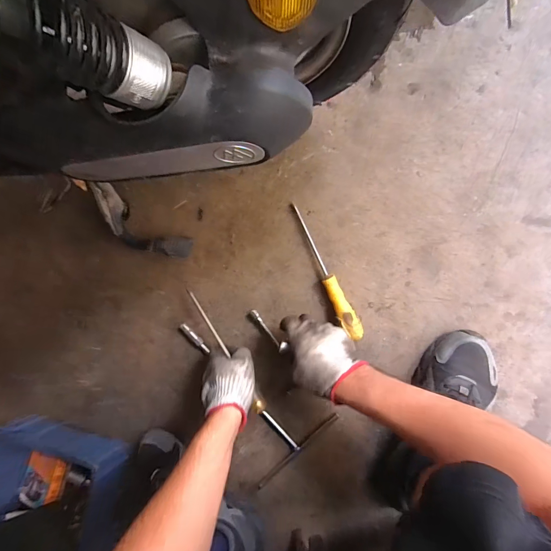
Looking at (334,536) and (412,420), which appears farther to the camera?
(334,536)

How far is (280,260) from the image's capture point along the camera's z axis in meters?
0.57

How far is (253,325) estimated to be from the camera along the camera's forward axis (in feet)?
1.91

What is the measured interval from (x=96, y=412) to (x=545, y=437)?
30.93 inches

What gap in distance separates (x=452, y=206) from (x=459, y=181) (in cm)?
4.1

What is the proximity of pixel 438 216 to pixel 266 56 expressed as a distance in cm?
35.9

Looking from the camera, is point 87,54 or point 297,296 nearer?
point 87,54

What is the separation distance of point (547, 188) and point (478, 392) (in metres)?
0.33

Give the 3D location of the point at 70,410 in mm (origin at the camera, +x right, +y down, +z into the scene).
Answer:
(-384, 259, 672)

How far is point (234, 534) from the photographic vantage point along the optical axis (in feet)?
1.68

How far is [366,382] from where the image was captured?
0.38m

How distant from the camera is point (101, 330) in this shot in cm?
66.6

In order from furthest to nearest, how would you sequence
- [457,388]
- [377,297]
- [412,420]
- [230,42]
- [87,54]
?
[377,297], [457,388], [412,420], [230,42], [87,54]

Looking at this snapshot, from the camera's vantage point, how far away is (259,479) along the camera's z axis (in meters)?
0.58

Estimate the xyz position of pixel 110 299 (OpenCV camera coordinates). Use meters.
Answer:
(-0.302, 0.045, 0.653)

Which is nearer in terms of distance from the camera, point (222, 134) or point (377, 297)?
point (222, 134)

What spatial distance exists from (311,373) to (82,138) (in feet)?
1.15

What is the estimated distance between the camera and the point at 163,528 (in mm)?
319

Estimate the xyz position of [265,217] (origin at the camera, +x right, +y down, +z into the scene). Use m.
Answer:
(-0.013, -0.101, 0.575)

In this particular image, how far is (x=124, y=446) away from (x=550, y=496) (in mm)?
644

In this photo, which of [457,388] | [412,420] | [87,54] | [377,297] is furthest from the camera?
[377,297]

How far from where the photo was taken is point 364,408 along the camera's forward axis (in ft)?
1.20

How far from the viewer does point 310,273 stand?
1.810 feet
